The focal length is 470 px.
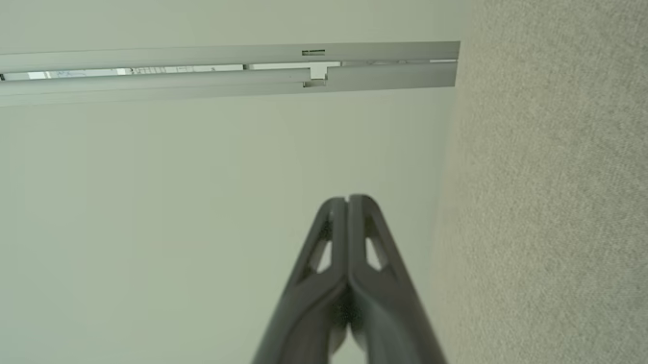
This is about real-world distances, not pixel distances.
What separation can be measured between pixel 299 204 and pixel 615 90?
0.457 m

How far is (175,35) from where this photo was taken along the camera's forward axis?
496 millimetres

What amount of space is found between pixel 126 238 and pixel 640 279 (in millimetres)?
596

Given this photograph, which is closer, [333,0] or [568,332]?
[568,332]

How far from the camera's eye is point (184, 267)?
667 mm

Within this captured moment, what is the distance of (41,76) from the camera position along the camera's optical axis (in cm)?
50.5

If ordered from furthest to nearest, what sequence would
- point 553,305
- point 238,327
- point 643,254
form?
point 238,327 → point 553,305 → point 643,254

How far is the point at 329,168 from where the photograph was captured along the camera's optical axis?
1.954 feet

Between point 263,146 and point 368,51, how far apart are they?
0.168m

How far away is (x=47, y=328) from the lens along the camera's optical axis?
0.719 meters

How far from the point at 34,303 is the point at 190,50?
0.459 meters

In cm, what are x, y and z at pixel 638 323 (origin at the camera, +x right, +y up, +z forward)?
(12.6, -5.7, 18.7)

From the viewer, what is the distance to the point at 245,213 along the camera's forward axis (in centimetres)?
62.6

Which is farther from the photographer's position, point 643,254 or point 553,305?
point 553,305

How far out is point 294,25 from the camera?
49.9cm

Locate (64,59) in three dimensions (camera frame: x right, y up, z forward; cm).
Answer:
(-27.4, 13.0, 49.9)

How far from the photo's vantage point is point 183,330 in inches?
28.98

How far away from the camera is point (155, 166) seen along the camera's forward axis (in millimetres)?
580

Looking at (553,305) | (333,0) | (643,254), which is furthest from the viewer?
(333,0)

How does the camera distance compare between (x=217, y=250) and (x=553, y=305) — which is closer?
(x=553, y=305)

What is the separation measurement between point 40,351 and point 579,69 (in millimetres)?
832

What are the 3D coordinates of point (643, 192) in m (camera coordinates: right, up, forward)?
(0.125, -0.004, 0.183)

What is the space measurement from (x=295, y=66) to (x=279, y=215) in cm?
20.6
